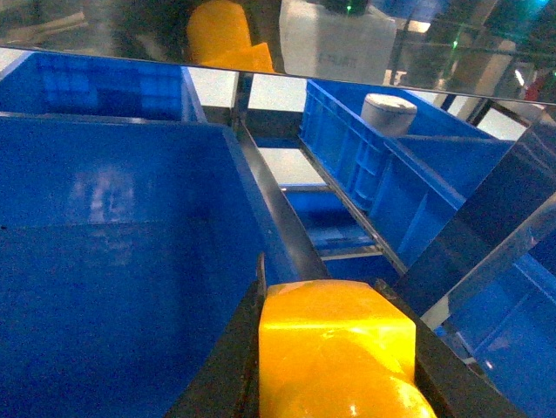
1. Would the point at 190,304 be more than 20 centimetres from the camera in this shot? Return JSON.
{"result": true}
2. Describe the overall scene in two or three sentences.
The view is filled mostly with blue surfaces that look like bins or panels with straight edges. A bright yellow-orange piece sits at the bottom centre beside dark parts, and a shiny strip with another orange shape runs across the top. A pale round object rests on the blue surface towards the upper right.
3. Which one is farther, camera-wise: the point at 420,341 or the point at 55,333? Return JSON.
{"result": "point at 55,333"}
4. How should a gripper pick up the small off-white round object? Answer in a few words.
Grip its sides gently from above.
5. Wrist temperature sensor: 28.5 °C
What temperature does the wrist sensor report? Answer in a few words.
28.5 °C
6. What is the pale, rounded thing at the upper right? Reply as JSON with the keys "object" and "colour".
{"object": "short, round, cap-like object", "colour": "off-white"}
